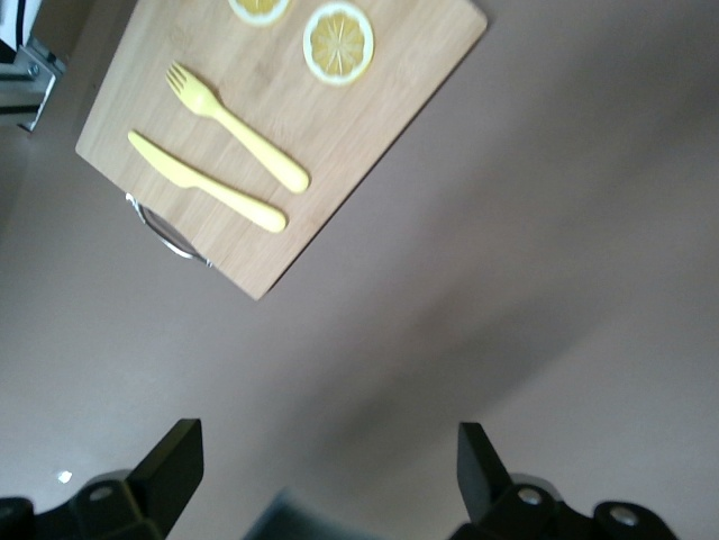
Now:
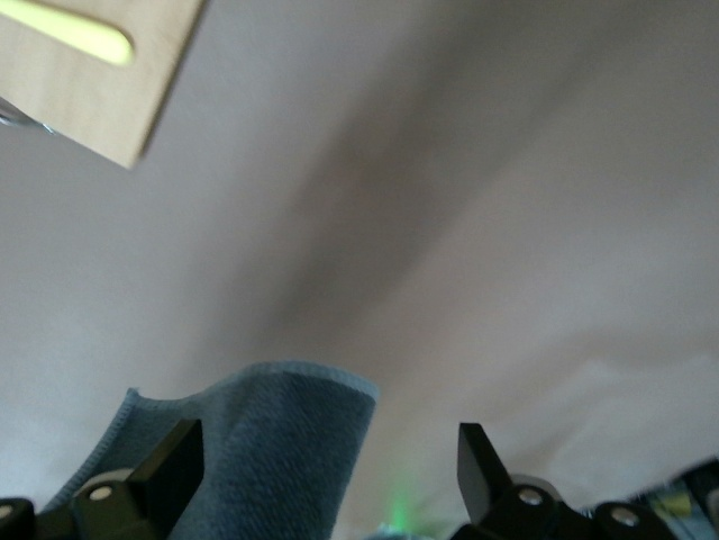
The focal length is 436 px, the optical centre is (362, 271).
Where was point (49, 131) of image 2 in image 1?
[209, 264]
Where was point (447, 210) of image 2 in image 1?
[509, 380]
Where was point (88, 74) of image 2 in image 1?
[250, 235]
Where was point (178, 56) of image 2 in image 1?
[316, 233]
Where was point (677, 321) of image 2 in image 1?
out of view
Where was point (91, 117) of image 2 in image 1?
[242, 261]
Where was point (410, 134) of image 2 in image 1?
[485, 315]
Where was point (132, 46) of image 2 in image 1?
[286, 222]
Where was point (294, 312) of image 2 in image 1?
[357, 437]
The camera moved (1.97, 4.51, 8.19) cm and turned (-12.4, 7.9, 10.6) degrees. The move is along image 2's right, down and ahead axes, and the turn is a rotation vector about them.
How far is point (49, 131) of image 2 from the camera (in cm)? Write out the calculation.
Same point in image 1: (209, 264)
Lens distortion: small
With the camera's turn undone = (209, 264) rotated by (12.4, -7.9, -10.6) degrees = (126, 202)
Disparity in x = 126 − 49 = 77 px
Pixels from centre = 126 − 362 = -236 px
Depth = (focal length × move right − pixels from centre × move ahead) / disparity = (436 × 1.97 − (-236) × 8.19) / 77 = (858.92 − (-1932.84)) / 77 = 2791.76 / 77 = 36.3 cm
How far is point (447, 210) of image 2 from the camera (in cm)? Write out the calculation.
Same point in image 1: (509, 380)
Lens distortion: small
With the camera's turn undone = (509, 380) rotated by (12.4, -7.9, -10.6) degrees = (450, 260)
Disparity in y = 260 − 210 = 50 px
Pixels from centre = 260 − 271 = -11 px
Depth = (focal length × move down − pixels from centre × move ahead) / disparity = (436 × 4.51 − (-11) × 8.19) / 50 = (1966.36 − (-90.09)) / 50 = 2056.45 / 50 = 41.1 cm
